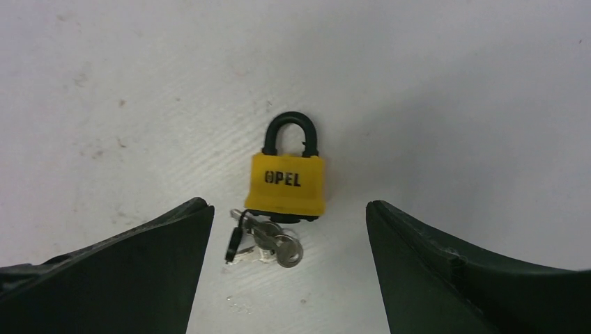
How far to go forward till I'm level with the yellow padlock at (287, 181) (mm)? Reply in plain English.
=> The approach-axis offset between the TCP and the yellow padlock at (287, 181) is 26 mm.
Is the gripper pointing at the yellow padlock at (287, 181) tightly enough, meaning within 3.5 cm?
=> Yes.
